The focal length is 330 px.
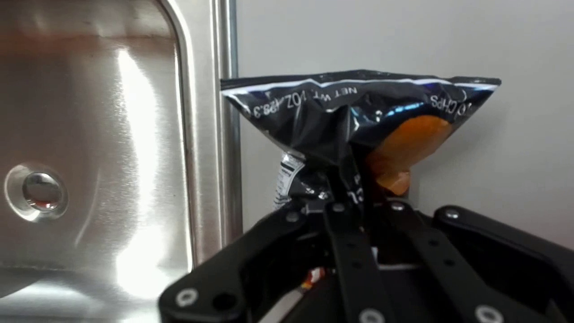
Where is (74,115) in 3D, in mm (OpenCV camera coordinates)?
(-211, -46, 325)

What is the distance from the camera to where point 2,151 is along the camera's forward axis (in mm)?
339

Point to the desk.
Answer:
(385, 36)

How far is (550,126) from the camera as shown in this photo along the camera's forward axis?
256 mm

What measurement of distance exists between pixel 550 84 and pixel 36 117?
17.85 inches

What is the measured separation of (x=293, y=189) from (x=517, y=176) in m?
0.22

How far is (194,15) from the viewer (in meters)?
0.25

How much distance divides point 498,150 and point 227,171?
0.23m

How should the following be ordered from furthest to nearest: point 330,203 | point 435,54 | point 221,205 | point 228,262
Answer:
point 221,205 > point 435,54 > point 330,203 > point 228,262

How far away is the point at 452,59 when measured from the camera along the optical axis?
0.24 meters

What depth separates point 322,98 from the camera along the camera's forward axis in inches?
5.22

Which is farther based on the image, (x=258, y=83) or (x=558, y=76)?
(x=558, y=76)

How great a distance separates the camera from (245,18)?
24.8 centimetres

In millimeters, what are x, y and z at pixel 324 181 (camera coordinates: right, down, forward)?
(16, 8, 151)

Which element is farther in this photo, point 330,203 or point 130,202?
point 130,202

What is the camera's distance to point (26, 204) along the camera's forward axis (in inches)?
13.89

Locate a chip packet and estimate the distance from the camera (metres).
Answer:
(367,114), 0.131 metres

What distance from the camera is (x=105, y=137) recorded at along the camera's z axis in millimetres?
328

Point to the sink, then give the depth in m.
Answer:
(97, 134), 0.328 m

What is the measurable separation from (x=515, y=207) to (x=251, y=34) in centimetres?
25.9
